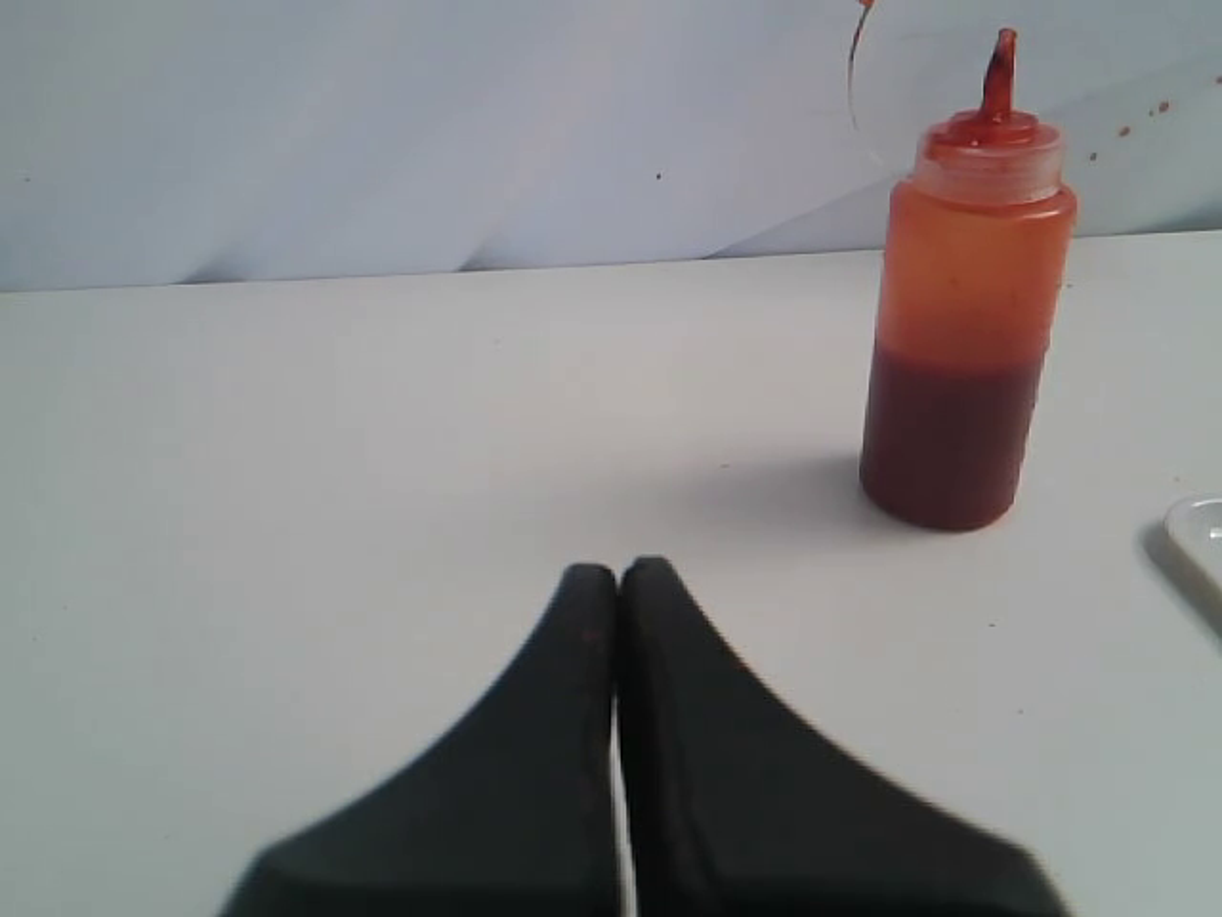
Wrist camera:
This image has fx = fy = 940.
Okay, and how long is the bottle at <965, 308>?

19.9 cm.

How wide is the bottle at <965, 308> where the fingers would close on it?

7.0 cm.

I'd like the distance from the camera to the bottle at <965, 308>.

38.0 cm.

